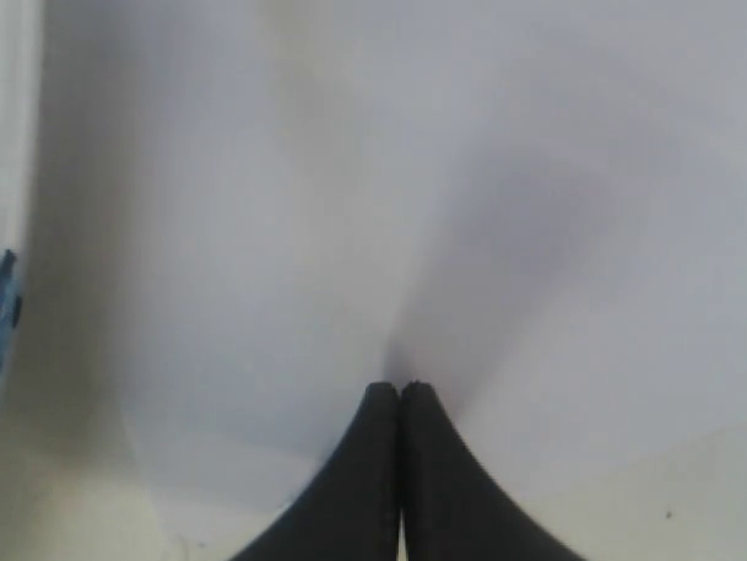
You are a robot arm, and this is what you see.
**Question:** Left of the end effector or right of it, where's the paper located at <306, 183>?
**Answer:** Left, that's it.

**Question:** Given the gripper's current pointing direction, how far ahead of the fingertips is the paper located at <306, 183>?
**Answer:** 17 millimeters more.

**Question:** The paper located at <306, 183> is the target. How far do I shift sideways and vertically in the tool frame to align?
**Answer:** It's 18 millimeters left and 46 millimeters up.

